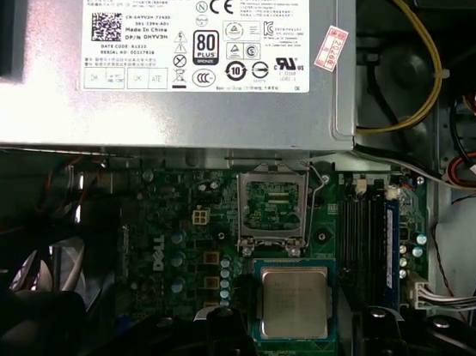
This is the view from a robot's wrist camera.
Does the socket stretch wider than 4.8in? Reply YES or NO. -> NO.
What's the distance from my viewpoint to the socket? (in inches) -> 10.1in.
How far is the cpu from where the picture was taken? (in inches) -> 5.9in.
